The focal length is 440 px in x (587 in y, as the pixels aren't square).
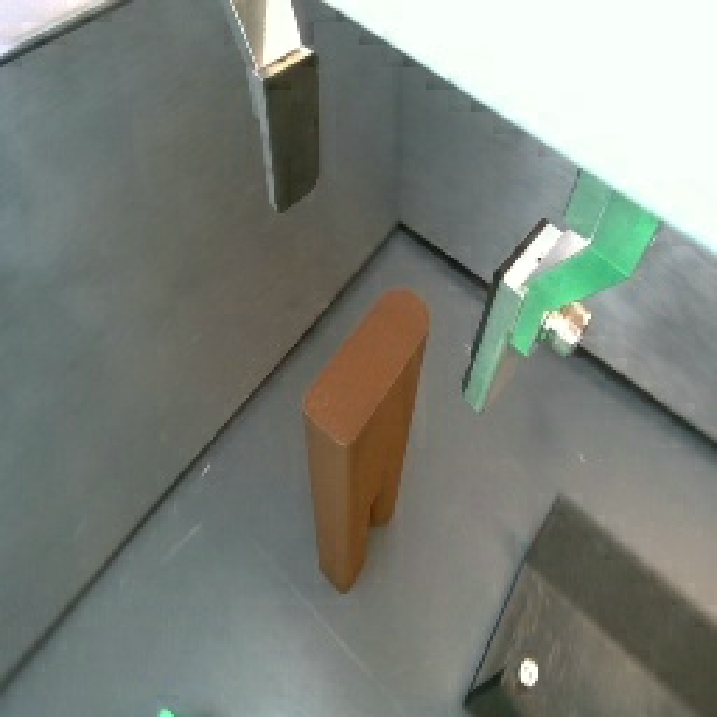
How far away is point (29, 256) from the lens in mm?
251

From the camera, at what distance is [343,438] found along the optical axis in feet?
0.517

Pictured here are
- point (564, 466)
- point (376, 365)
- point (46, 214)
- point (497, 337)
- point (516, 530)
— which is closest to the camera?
point (497, 337)

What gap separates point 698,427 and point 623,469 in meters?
0.063

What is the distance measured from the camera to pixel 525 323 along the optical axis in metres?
0.106

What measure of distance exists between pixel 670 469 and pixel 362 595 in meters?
0.236

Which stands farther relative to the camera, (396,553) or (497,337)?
(396,553)

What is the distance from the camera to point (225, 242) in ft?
1.050

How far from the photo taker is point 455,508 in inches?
11.93

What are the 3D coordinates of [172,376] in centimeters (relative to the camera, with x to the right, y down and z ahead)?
(-12.2, 0.8, 29.9)

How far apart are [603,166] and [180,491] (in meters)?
0.299

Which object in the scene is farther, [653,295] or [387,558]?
[653,295]

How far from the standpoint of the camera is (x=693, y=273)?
321 mm

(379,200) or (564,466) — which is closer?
(564,466)

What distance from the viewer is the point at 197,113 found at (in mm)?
307

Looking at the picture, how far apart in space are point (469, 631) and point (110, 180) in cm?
30.8

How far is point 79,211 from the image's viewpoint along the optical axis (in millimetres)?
266

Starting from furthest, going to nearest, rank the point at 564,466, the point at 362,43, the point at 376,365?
1. the point at 362,43
2. the point at 564,466
3. the point at 376,365

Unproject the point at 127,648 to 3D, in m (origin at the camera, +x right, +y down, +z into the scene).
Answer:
(-0.134, 0.129, 0.261)

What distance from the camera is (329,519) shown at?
21.3cm

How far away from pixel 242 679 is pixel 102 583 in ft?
0.339

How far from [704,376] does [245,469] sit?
33.9cm

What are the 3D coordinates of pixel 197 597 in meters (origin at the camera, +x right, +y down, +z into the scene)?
(-0.096, 0.112, 0.275)
